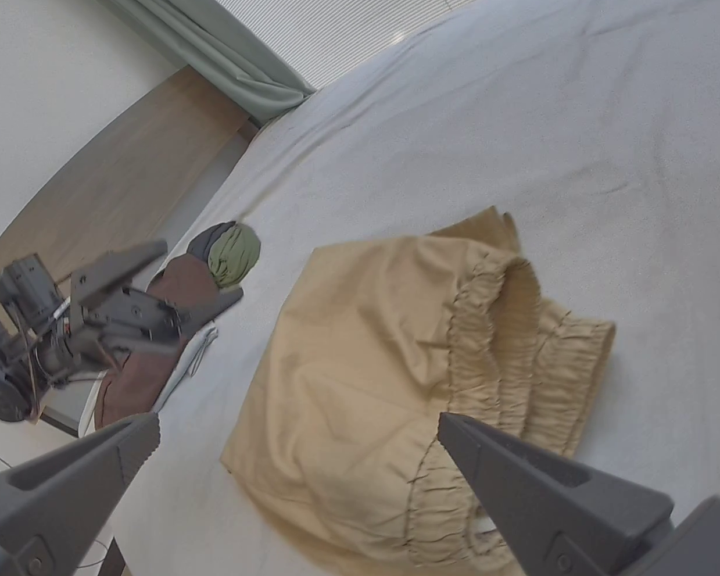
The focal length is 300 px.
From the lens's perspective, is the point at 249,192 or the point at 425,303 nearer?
the point at 425,303

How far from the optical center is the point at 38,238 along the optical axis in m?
0.561

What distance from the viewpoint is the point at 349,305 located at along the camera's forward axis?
0.794 ft

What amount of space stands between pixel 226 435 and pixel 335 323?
176mm

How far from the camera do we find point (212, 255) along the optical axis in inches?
20.14

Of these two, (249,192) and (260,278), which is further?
(249,192)

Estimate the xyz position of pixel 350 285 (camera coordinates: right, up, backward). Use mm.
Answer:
(-8, 2, -249)

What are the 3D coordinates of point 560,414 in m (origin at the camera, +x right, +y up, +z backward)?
(0.110, -0.068, -0.148)

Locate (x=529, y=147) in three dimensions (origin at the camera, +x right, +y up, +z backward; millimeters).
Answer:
(170, 130, -265)

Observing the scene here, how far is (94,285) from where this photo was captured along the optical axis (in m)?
0.143

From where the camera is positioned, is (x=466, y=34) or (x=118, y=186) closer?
(x=466, y=34)

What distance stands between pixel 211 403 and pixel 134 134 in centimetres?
106.3

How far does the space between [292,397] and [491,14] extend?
861 millimetres

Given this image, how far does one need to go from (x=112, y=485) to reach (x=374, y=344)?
17.5cm

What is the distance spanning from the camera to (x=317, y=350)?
23.1 centimetres

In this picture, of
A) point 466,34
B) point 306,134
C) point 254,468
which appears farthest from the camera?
point 306,134

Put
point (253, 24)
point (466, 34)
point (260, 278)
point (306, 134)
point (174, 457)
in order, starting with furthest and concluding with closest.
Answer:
point (253, 24) > point (306, 134) > point (466, 34) > point (260, 278) > point (174, 457)

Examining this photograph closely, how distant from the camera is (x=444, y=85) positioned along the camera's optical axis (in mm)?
447

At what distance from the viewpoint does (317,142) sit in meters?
0.628

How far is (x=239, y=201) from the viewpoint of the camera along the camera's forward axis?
0.705m

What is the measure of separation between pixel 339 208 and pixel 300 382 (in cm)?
26.4

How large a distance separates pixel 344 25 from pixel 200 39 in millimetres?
584

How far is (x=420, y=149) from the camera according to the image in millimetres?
376
